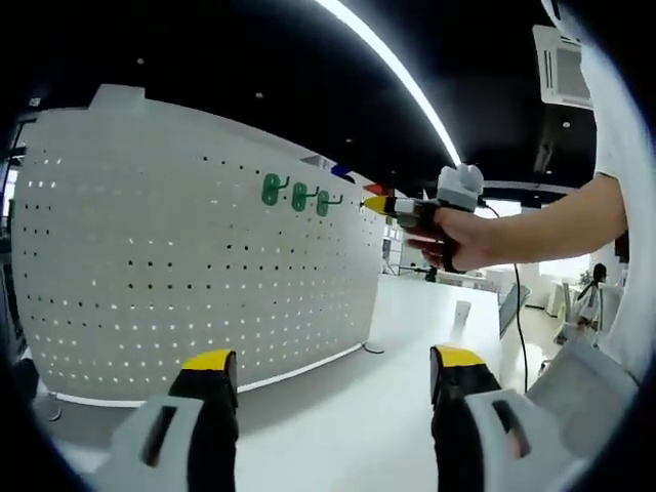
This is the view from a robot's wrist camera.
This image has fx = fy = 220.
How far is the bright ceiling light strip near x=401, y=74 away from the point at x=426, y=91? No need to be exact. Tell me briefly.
Estimated: 799 mm.
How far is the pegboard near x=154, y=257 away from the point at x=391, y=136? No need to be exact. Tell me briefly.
Estimated: 3611 mm.
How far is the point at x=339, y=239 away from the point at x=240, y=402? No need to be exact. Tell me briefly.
Estimated: 333 mm.
